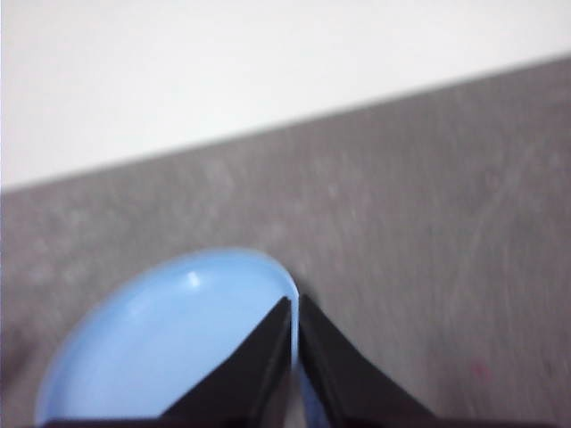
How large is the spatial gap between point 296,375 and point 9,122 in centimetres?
78.0

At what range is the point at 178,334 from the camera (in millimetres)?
343

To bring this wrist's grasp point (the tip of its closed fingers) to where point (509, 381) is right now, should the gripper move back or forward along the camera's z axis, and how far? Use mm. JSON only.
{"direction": "forward", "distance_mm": 112}

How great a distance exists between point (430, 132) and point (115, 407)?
478 mm

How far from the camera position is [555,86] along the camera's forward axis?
22.13 inches

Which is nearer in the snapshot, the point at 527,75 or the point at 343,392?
the point at 343,392

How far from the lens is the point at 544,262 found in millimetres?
303

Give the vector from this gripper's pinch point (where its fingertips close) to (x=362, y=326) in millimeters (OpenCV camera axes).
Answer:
(51, 55, 175)

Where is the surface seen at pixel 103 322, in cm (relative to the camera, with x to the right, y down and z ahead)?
(-16.8, 9.8, 36.0)

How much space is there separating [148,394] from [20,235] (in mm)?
474

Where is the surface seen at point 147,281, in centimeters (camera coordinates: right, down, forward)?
(-13.9, 6.6, 38.7)

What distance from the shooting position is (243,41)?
0.660 m

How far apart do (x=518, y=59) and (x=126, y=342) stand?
688mm

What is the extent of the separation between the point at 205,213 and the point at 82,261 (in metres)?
0.161

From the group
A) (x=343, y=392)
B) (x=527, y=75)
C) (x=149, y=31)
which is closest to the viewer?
(x=343, y=392)

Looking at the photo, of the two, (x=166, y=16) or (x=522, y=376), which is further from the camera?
(x=166, y=16)

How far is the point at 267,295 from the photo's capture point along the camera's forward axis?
343 mm

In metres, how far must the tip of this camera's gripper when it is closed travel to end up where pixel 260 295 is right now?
0.230

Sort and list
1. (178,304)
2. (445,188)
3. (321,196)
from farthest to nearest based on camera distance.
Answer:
(321,196)
(445,188)
(178,304)

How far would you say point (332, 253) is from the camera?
1.252ft

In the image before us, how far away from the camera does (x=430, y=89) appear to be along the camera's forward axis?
26.75 inches

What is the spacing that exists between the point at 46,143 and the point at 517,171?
0.801m

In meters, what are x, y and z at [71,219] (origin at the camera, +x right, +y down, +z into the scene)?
(-0.344, 0.011, 0.630)

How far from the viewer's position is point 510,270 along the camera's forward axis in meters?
0.305

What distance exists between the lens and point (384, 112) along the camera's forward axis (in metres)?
0.656

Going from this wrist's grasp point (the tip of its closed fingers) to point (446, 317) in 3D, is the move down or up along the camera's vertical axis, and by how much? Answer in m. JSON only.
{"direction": "down", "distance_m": 0.045}

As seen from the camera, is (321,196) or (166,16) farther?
(166,16)
